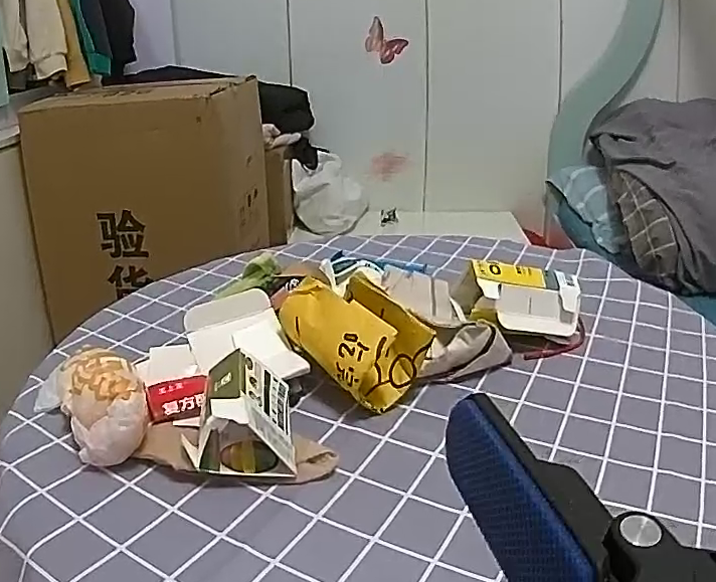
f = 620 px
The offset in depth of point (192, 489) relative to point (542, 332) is -13.3 centimeters.
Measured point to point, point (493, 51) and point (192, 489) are 161.5 centimeters apart.
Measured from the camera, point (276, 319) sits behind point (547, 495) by 35.0 centimeters.
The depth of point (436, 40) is 165.3 centimeters.
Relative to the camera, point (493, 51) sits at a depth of 165.4 centimeters.
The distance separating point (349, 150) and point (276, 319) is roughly 142.4 centimeters.
